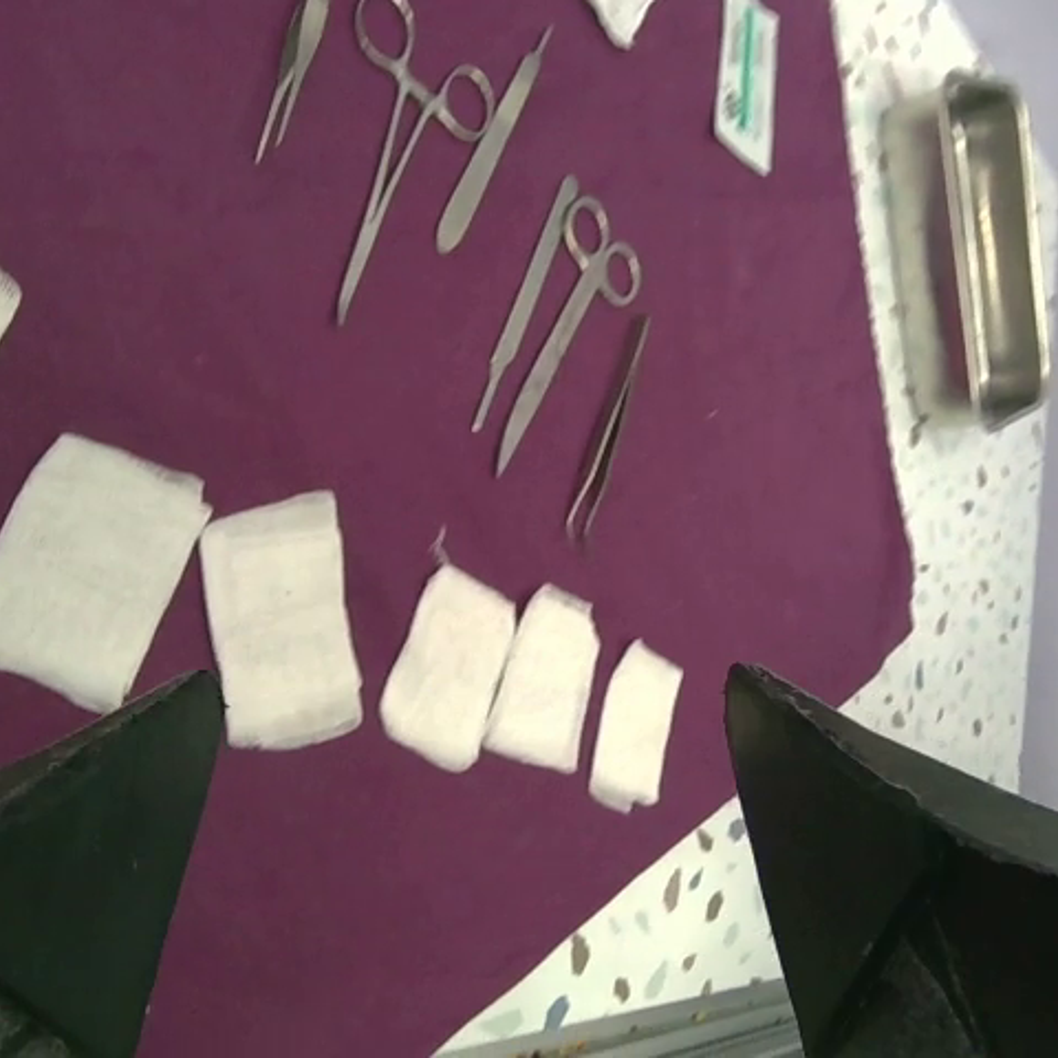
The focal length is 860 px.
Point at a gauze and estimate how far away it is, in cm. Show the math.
Pixel: (466, 662)
Edge pixels: (419, 752), (484, 588)
Size in the image = √((484 - 419)² + (752 - 588)²) = 176 px
True size ≈ 6.6 cm
Depth = focal length × true size / size in the image = 860 × 6.6 / 176 = 32.2 cm
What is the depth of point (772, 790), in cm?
12.2
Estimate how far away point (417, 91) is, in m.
0.314
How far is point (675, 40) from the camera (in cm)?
41.8
